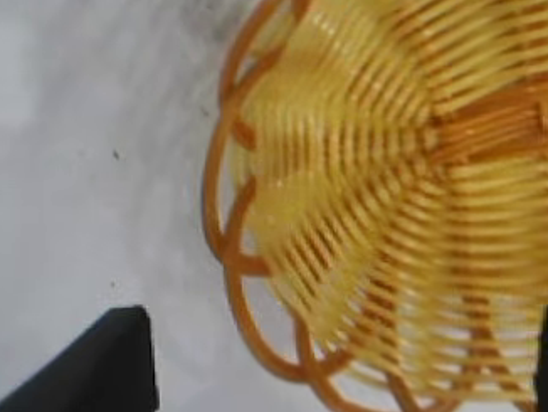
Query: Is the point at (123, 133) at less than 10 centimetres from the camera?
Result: No
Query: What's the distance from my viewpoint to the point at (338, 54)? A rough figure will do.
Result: 18 centimetres
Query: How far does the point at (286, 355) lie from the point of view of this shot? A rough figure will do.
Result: 22 centimetres
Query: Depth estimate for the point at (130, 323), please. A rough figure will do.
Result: 11 centimetres
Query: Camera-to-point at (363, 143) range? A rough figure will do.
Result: 19 centimetres
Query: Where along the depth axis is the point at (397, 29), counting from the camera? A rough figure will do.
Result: 18 centimetres
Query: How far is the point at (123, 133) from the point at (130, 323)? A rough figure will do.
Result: 10 centimetres
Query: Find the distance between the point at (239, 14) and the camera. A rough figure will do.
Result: 20 centimetres
